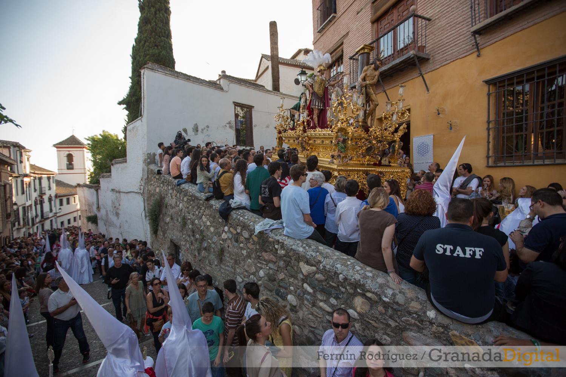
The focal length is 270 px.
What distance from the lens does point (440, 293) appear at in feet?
7.34

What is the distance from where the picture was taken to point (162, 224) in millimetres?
9570

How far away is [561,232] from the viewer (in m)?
2.32

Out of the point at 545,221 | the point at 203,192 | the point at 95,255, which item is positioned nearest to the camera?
the point at 545,221

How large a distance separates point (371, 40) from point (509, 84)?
5538 mm

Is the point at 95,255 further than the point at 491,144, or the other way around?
the point at 95,255

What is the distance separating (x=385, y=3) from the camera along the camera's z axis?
9.60 m

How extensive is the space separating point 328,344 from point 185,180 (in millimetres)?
6496

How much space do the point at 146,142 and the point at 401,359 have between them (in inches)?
449

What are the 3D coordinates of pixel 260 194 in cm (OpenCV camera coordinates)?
(-37, 10, 459)

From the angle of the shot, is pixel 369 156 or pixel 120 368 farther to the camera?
pixel 369 156

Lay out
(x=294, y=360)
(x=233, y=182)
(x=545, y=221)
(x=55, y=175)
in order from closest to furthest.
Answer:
1. (x=545, y=221)
2. (x=294, y=360)
3. (x=233, y=182)
4. (x=55, y=175)

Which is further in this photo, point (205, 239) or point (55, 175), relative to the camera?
point (55, 175)

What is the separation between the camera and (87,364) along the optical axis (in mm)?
5098

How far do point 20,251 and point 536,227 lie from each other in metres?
17.6

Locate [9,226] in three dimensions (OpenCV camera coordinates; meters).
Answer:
(-17.89, 2.50, 17.77)

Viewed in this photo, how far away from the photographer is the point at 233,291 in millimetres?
3820

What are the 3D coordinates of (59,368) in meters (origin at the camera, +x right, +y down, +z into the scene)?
(-4.06, 3.29, 4.95)

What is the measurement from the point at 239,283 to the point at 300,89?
18044mm

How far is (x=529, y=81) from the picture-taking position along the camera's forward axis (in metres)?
5.80

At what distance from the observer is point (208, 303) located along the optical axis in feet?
12.0

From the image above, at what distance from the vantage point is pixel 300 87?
66.5 feet

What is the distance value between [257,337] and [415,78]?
8926mm
